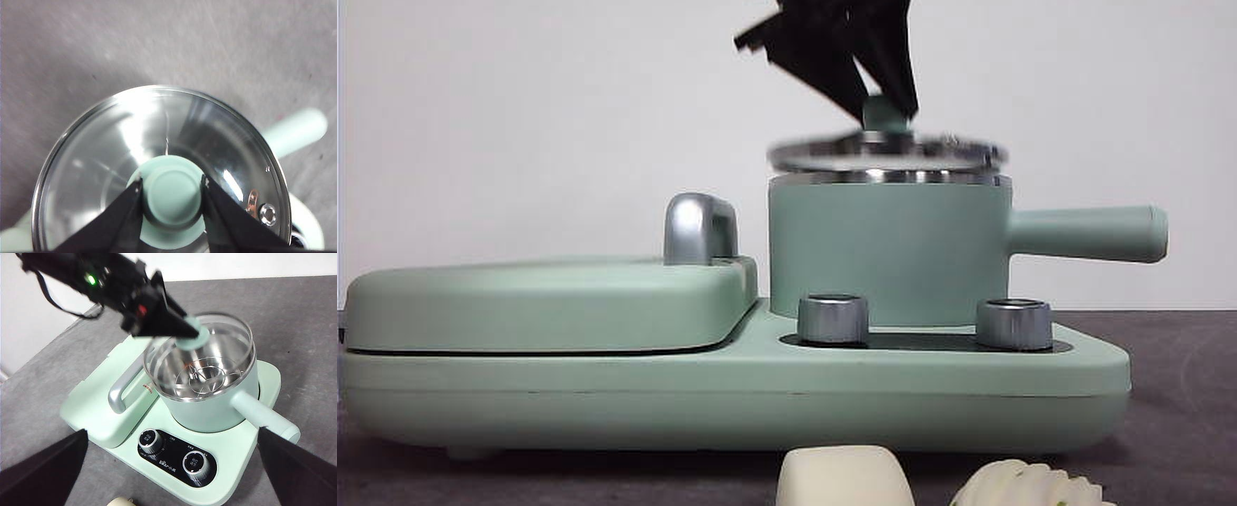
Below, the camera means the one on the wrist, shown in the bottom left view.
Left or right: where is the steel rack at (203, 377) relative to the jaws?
Right.
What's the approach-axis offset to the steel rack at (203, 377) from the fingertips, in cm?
22.4 centimeters.
